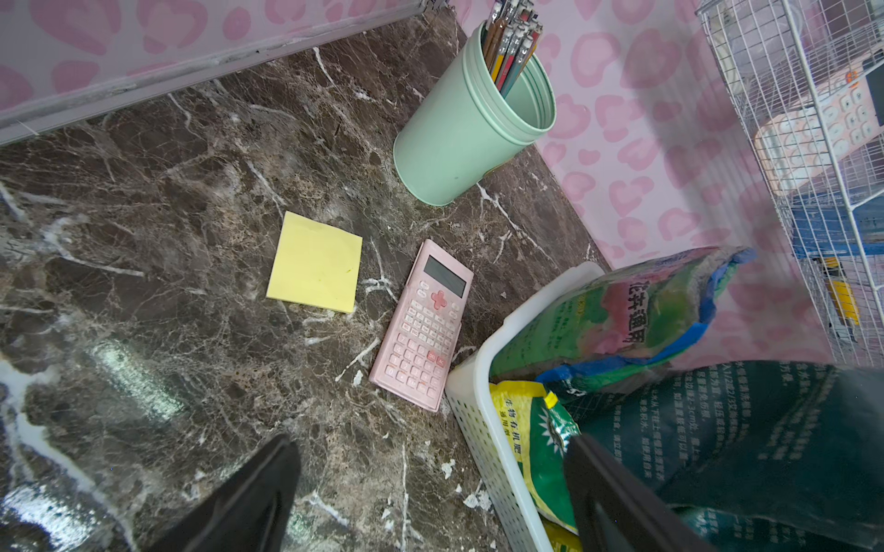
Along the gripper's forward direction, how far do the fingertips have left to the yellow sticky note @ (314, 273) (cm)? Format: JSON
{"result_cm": 19.5}
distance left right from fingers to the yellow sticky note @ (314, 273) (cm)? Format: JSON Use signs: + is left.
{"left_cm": 10.9}
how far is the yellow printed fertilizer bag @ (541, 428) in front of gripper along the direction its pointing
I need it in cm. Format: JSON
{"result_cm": 10.3}
